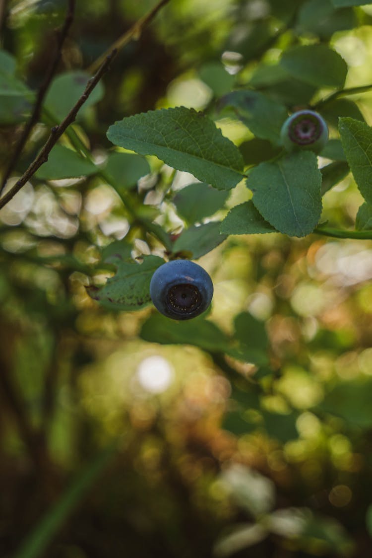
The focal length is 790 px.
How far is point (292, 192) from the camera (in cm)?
10.5
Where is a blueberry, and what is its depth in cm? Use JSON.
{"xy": [181, 289], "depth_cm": 10.5}
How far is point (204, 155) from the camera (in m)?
0.108
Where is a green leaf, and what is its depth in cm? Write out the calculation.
Position in the image: (182, 143)
Opposite edges: (116, 122), (242, 167)
Apparent size = √((242 - 116)² + (167 - 122)²) = 134 px
Physical size ≈ 1.8 cm
Depth = focal length × physical size / apparent size = 790 × 1.8 / 134 = 10.6 cm
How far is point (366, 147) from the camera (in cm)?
10.4
